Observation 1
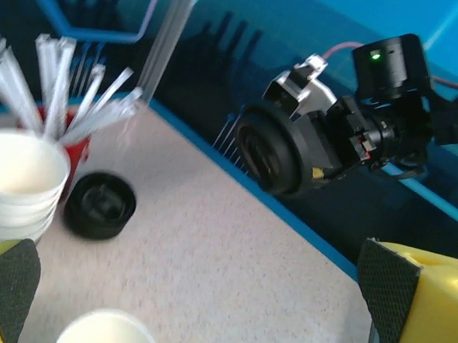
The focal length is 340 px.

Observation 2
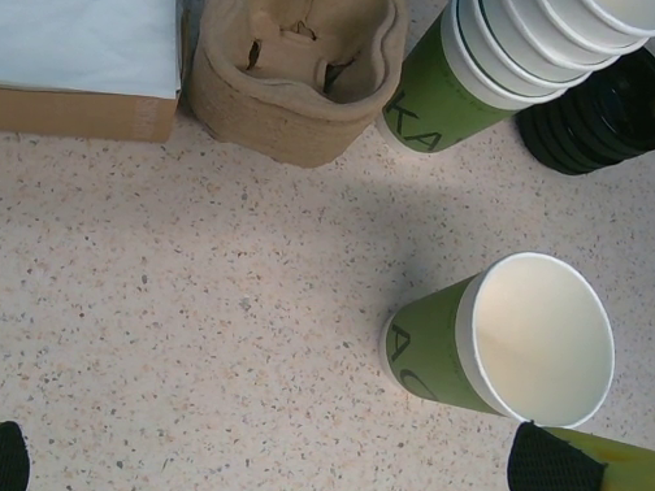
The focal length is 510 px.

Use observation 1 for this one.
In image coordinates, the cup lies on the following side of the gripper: left.
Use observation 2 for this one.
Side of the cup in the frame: right.
